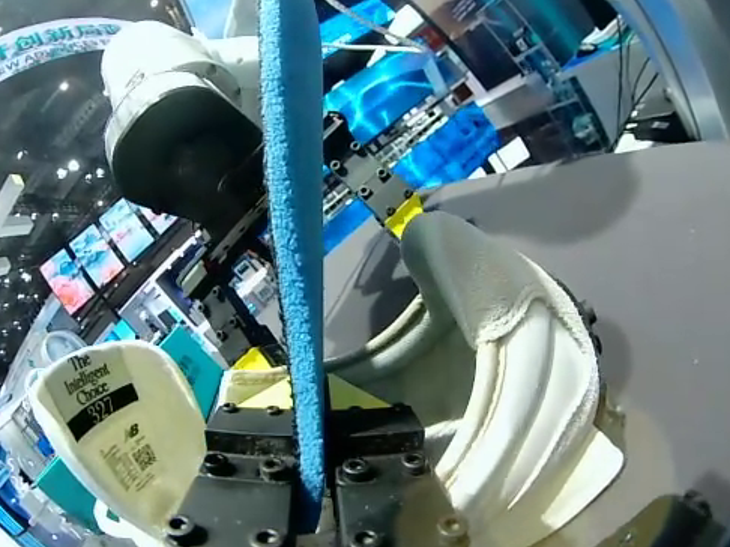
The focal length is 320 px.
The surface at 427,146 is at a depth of 2.3 m.
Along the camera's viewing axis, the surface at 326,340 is 0.4 m out.
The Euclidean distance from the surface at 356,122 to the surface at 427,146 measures 0.6 m.
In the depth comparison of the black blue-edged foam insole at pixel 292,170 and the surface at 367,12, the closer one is the black blue-edged foam insole at pixel 292,170.
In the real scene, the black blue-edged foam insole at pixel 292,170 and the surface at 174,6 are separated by 5.7 m, point to point.
